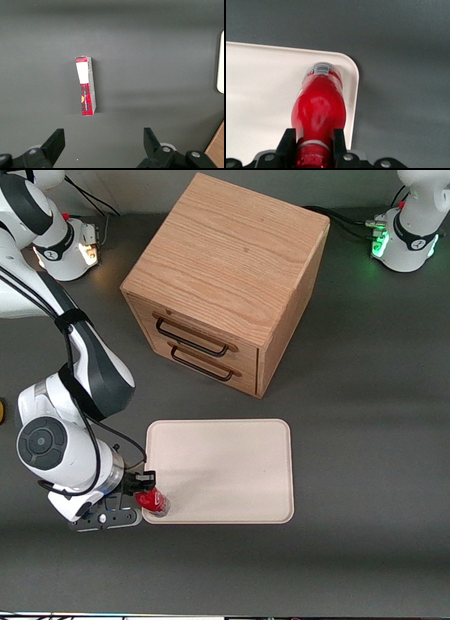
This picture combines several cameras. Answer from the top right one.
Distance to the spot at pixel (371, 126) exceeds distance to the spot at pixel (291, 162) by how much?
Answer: about 205 mm
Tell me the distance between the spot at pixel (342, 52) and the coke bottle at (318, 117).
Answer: about 173 mm
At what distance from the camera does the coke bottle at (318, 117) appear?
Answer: about 165 mm
